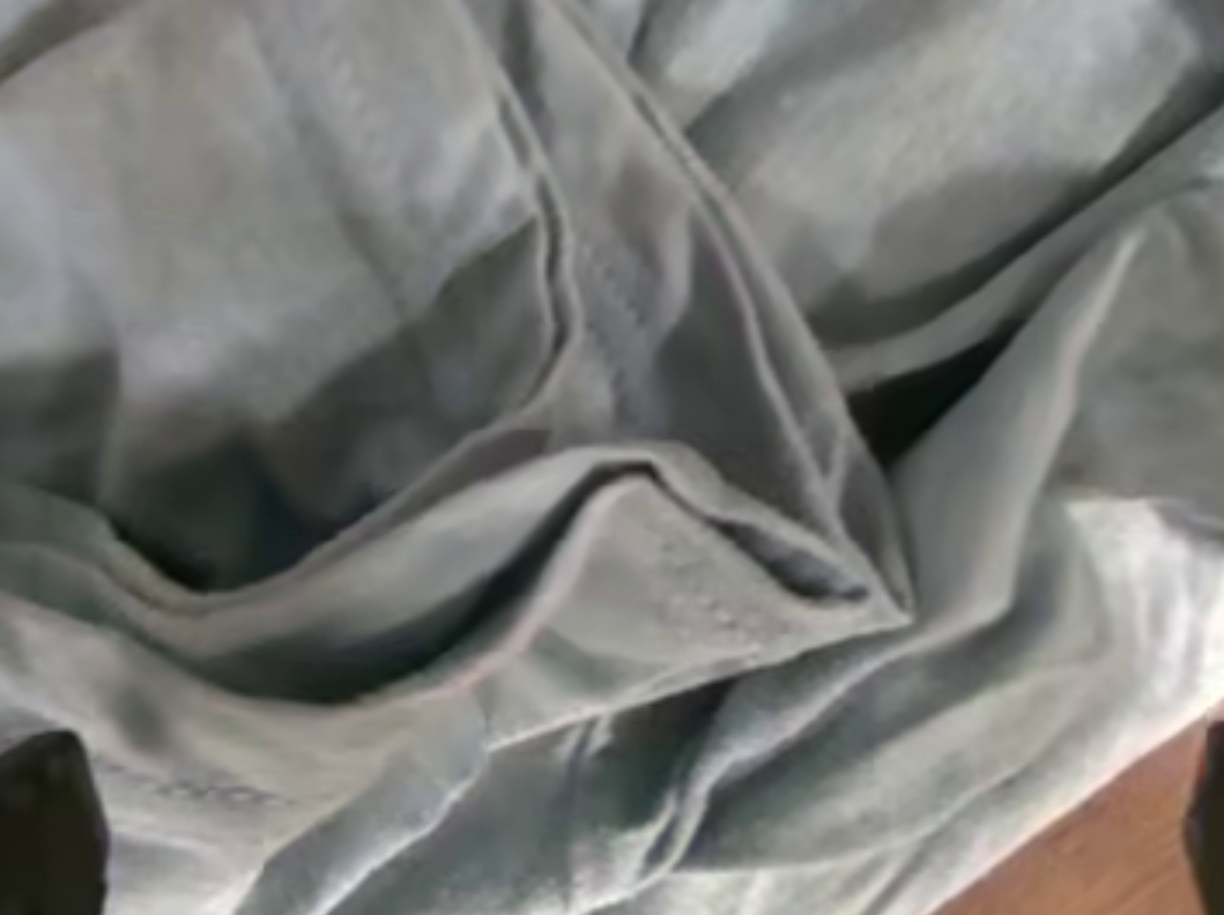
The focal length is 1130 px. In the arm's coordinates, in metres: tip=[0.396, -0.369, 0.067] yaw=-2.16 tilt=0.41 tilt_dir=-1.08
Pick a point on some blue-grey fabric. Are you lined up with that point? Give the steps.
Blue-grey fabric: pixel (577, 330)
Where the gripper would land: (582, 647)
Error right in the image ~ 0.001 m
Error up in the image ~ 0.037 m
Image right, in the arm's axes = (cos(yaw), sin(yaw)) = (cos(-2.16), sin(-2.16)) = (-0.556, -0.831)
Image up, in the arm's axes = (-sin(yaw), cos(yaw)) = (0.831, -0.556)
Move = error right * image right + error up * image up = 0.001 * (-0.556, -0.831) + 0.037 * (0.831, -0.556) = (0.030, -0.021) m
Goal = tip + move = (0.396, -0.369) + (0.030, -0.021) = (0.426, -0.390) m
Distance to move = sqrt(0.030**2 + (-0.021)**2) = 0.037 m
Lined up (within 0.02 m)? 0.037 >= 0.02, so no
